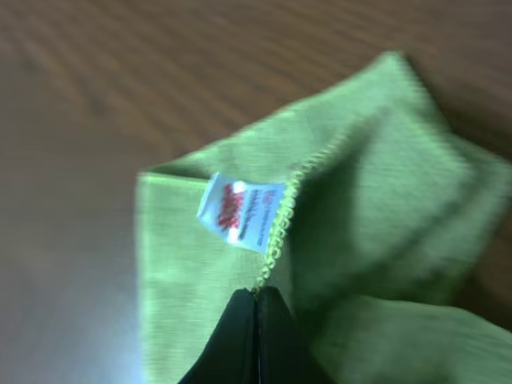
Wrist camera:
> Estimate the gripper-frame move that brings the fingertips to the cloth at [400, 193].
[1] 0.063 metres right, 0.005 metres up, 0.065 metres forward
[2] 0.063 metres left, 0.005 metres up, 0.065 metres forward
[1]
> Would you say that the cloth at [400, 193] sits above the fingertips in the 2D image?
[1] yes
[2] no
[1]
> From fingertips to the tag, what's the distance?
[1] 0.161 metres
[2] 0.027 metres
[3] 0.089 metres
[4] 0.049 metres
[3]
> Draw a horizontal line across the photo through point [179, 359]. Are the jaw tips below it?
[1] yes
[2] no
[2]
